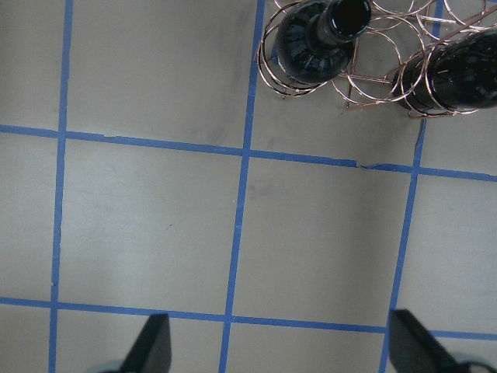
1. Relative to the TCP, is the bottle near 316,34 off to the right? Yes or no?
yes
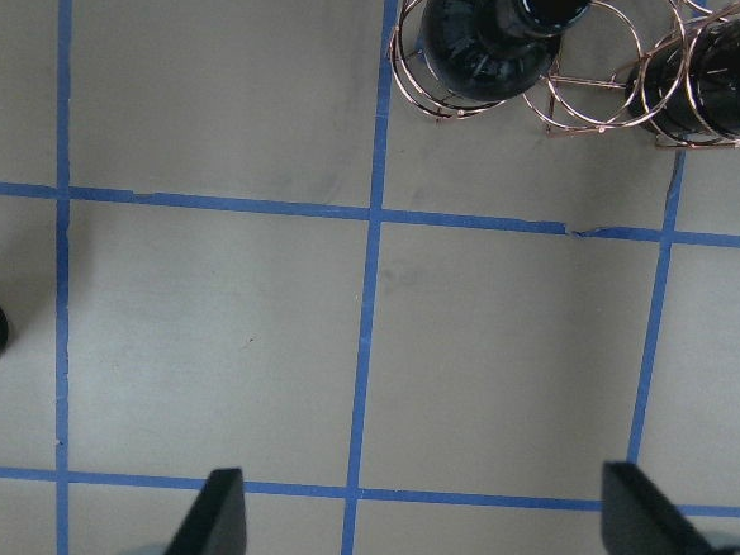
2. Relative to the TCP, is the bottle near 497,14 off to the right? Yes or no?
yes
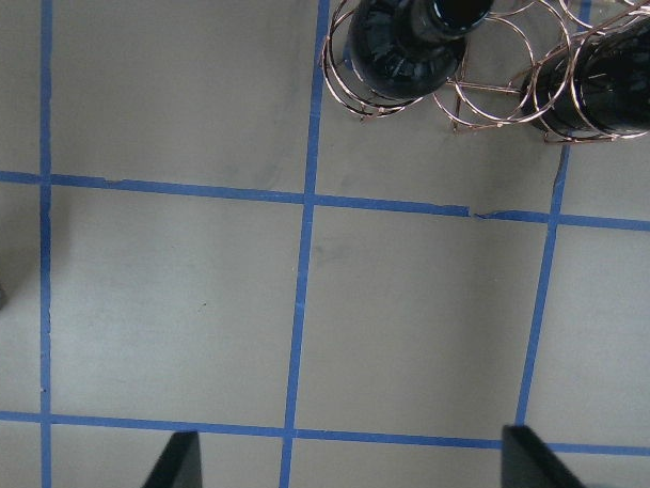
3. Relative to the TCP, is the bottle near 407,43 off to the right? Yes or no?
yes
